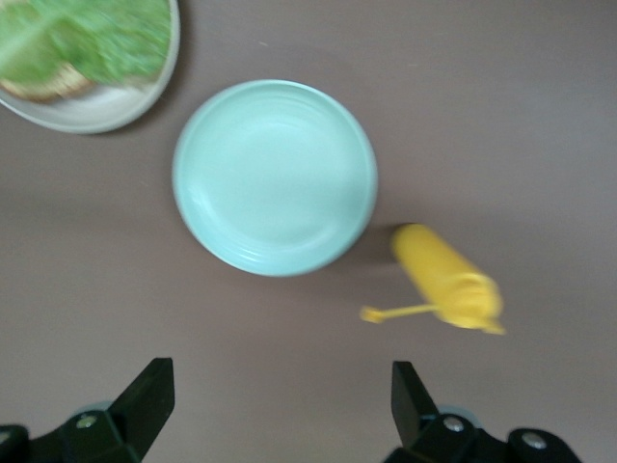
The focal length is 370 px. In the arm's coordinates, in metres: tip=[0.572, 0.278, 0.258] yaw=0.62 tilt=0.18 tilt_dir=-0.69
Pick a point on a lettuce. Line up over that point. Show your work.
Lettuce: pixel (114, 40)
Where the gripper would land: (287, 219)
Error right in the image ≈ -0.145 m
Error up in the image ≈ 0.172 m
Image right, in the arm's axes = (cos(yaw), sin(yaw)) = (cos(0.62), sin(0.62)) = (0.814, 0.581)
Image up, in the arm's axes = (-sin(yaw), cos(yaw)) = (-0.581, 0.814)
Move = error right × image right + error up × image up = -0.145 × (0.814, 0.581) + 0.172 × (-0.581, 0.814) = (-0.218, 0.056) m
Goal = tip + move = (0.572, 0.278) + (-0.218, 0.056) = (0.354, 0.334) m
Distance to move = √((-0.218)² + 0.056²) = 0.225 m
Lined up before the move (within 0.02 m)? 0.225 ≥ 0.02, so no
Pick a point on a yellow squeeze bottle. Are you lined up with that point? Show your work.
Yellow squeeze bottle: pixel (464, 298)
Where the gripper would land: (287, 219)
Error right in the image ≈ 0.135 m
Error up in the image ≈ -0.028 m
Image right, in the arm's axes = (cos(yaw), sin(yaw)) = (cos(0.62), sin(0.62)) = (0.814, 0.581)
Image up, in the arm's axes = (-sin(yaw), cos(yaw)) = (-0.581, 0.814)
Move = error right × image right + error up × image up = 0.135 × (0.814, 0.581) + (-0.028) × (-0.581, 0.814) = (0.126, 0.056) m
Goal = tip + move = (0.572, 0.278) + (0.126, 0.056) = (0.698, 0.334) m
Distance to move = √(0.126² + 0.056²) = 0.138 m
Lined up (within 0.02 m)? 0.138 ≥ 0.02, so no
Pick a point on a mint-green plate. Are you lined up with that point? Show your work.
Mint-green plate: pixel (275, 171)
Where the gripper would land: (287, 219)
Error right in the image ≈ -0.012 m
Error up in the image ≈ 0.054 m
Image right, in the arm's axes = (cos(yaw), sin(yaw)) = (cos(0.62), sin(0.62)) = (0.814, 0.581)
Image up, in the arm's axes = (-sin(yaw), cos(yaw)) = (-0.581, 0.814)
Move = error right × image right + error up × image up = -0.012 × (0.814, 0.581) + 0.054 × (-0.581, 0.814) = (-0.041, 0.037) m
Goal = tip + move = (0.572, 0.278) + (-0.041, 0.037) = (0.531, 0.315) m
Distance to move = √((-0.041)² + 0.037²) = 0.055 m
Lined up (within 0.02 m)? 0.055 ≥ 0.02, so no
